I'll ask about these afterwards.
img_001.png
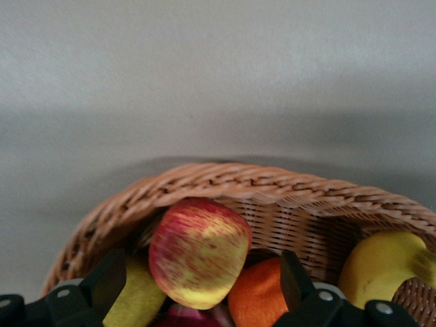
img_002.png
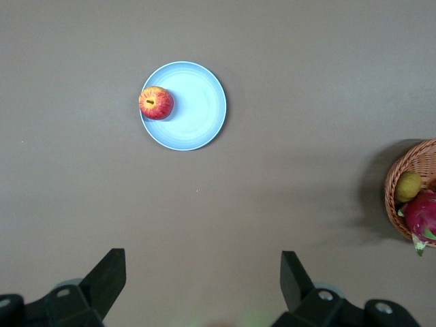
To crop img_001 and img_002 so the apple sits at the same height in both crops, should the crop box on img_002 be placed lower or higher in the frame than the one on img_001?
higher

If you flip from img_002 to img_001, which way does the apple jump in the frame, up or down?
down

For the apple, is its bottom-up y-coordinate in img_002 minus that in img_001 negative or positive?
positive

